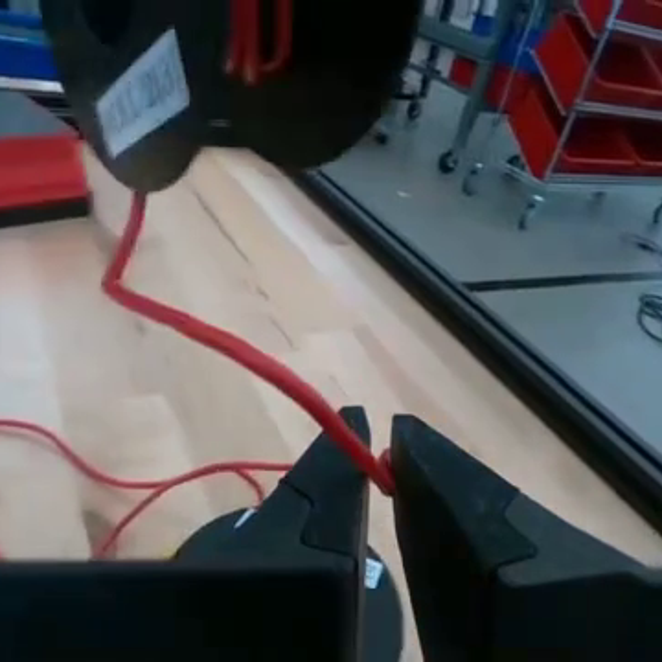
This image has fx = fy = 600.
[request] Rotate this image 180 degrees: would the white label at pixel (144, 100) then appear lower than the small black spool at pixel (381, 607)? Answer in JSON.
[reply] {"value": "yes"}
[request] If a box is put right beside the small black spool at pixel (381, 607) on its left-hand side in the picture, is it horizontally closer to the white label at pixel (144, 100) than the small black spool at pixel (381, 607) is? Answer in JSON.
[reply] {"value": "yes"}
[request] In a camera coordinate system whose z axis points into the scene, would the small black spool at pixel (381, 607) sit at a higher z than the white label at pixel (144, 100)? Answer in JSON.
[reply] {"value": "yes"}
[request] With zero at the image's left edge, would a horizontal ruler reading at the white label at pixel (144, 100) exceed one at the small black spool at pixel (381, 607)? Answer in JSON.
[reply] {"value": "no"}
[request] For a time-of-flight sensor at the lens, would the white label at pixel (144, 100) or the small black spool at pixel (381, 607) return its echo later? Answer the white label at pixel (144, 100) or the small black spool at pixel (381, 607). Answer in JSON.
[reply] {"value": "the small black spool"}
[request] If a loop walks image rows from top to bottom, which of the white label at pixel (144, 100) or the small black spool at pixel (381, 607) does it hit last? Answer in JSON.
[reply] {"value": "the small black spool"}
